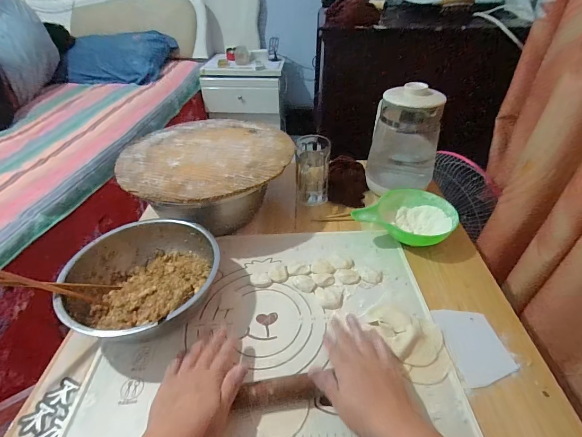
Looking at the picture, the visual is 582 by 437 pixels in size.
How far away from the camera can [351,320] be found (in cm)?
45.5

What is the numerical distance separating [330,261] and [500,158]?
0.595 metres

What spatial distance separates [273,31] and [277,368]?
199.5cm

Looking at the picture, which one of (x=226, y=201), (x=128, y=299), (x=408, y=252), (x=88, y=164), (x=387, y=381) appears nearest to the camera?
(x=387, y=381)

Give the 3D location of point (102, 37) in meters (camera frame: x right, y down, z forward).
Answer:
(-0.999, -0.960, 1.700)

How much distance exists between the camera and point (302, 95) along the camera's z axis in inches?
81.02

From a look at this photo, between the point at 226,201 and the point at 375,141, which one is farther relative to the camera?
the point at 375,141

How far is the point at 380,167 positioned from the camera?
0.768 metres

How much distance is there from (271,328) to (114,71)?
1698 mm

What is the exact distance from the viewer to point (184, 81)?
168.3 centimetres

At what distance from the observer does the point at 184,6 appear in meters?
1.804

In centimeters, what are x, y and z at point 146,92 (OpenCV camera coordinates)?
(-66.4, -57.9, 147.4)

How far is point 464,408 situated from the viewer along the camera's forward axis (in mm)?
401

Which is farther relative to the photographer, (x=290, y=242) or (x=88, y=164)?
(x=88, y=164)

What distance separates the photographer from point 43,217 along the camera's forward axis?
839 mm

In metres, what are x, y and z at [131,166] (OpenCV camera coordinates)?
(-0.315, -0.103, 0.632)

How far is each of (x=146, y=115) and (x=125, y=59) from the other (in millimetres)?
568

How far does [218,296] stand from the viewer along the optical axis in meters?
0.530

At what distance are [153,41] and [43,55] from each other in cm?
52.0

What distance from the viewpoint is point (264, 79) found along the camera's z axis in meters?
1.740

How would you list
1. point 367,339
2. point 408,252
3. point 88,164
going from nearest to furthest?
point 367,339
point 408,252
point 88,164

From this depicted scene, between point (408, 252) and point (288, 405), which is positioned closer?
point (288, 405)

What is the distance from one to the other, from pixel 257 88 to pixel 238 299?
1.479m
